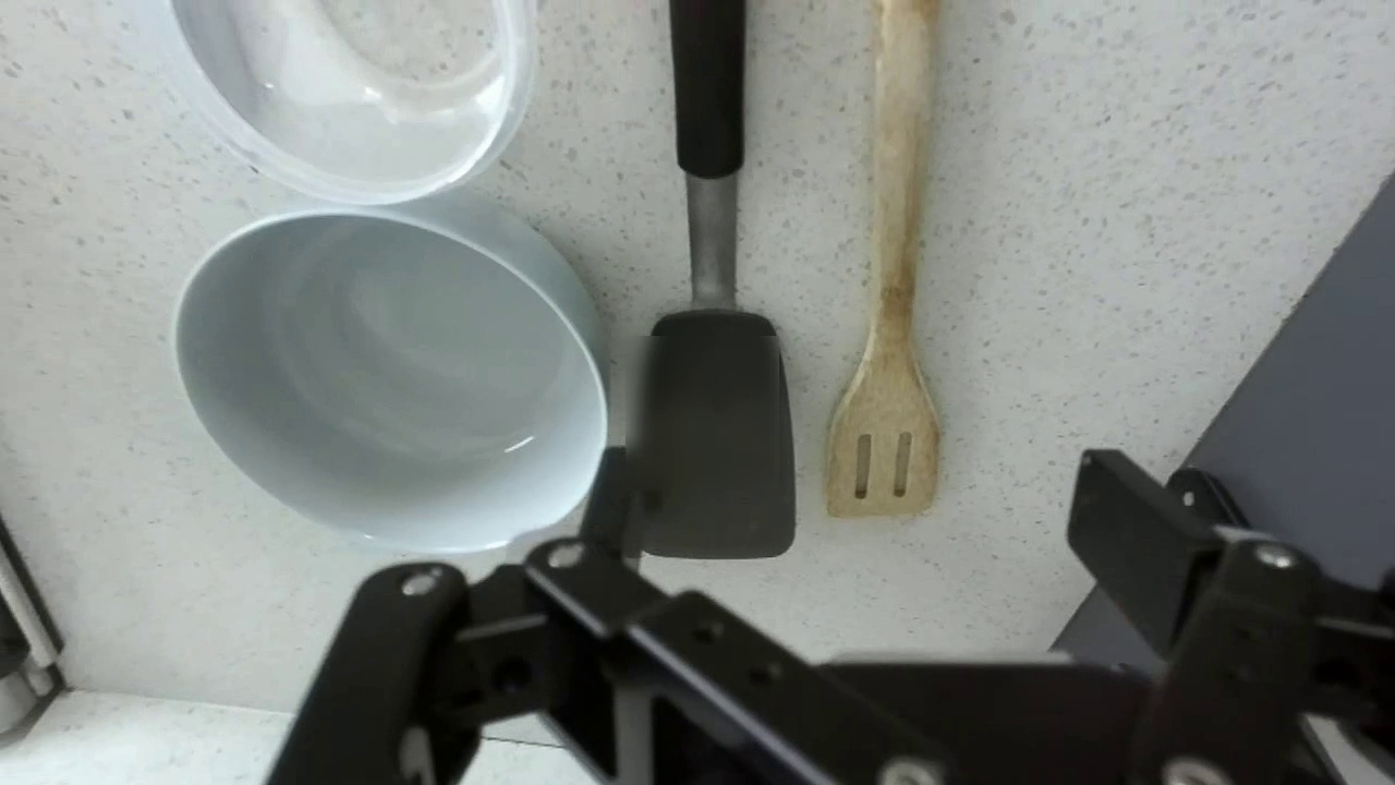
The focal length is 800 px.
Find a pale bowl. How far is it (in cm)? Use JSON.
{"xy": [392, 383], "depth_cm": 40.2}
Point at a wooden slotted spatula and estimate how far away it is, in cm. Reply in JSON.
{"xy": [888, 419], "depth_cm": 40.3}
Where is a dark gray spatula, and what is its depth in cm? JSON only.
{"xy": [718, 436], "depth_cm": 38.1}
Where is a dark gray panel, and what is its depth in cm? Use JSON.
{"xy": [1313, 394], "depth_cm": 35.1}
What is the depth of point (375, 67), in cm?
31.6
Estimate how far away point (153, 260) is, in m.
0.37
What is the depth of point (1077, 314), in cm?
37.9
